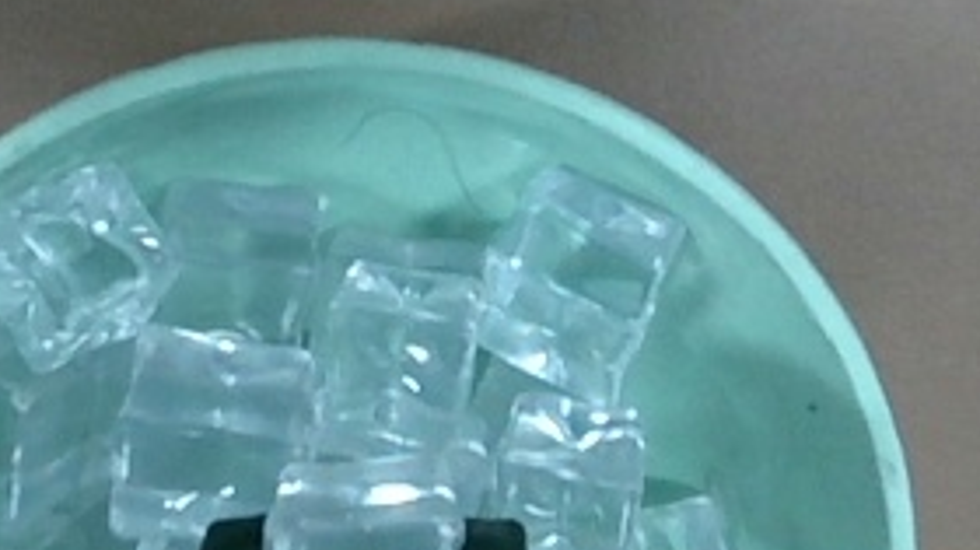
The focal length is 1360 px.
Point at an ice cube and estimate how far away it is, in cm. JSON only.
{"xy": [215, 422], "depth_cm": 18.3}
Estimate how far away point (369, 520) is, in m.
0.148
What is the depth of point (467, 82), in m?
0.152
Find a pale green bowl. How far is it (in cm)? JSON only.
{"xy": [761, 397], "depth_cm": 18.3}
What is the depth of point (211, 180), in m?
0.187
